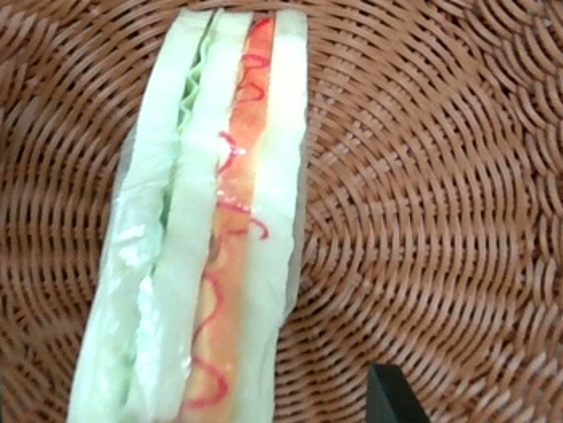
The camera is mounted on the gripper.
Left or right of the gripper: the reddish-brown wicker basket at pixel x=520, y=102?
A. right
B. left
A
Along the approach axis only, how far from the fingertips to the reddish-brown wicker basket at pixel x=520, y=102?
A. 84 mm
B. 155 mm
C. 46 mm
A
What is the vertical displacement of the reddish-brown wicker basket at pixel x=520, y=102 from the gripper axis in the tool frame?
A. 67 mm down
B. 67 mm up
B
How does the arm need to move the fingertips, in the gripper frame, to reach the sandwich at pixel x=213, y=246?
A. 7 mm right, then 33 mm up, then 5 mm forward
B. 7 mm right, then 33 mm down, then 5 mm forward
A
